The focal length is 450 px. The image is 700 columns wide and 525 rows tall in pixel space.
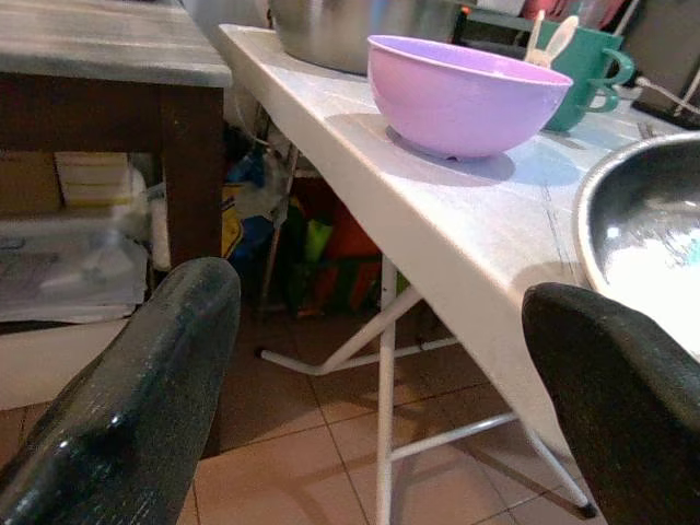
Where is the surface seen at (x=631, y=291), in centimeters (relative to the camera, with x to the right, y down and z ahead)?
(11.1, 1.1, 17.4)

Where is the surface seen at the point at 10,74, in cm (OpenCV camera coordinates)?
(-28.8, -15.8, 36.7)

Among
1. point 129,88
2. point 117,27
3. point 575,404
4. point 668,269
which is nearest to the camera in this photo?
point 575,404

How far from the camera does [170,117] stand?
43.4 cm

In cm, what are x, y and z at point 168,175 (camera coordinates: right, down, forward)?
(-19.6, -9.3, 46.7)

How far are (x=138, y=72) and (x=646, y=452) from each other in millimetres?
453

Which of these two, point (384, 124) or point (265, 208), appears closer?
point (384, 124)

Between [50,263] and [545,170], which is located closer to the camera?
[545,170]

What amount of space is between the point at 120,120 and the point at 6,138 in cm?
9.7

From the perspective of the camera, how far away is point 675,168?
18.7 centimetres

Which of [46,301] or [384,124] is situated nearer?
[384,124]

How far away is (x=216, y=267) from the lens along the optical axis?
0.091 meters

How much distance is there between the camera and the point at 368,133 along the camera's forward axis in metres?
0.336

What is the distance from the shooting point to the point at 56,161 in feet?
2.753

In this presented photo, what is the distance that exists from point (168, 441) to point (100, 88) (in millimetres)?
433

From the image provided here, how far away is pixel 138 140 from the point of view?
1.450 ft

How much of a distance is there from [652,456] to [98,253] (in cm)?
92.5

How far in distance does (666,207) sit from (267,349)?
3.031 feet

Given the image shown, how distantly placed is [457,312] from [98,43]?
431mm

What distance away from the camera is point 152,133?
0.442 m

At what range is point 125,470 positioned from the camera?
2.18 inches

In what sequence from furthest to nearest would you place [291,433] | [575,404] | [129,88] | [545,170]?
[291,433] → [129,88] → [545,170] → [575,404]

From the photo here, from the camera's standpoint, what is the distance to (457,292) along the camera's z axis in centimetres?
21.1
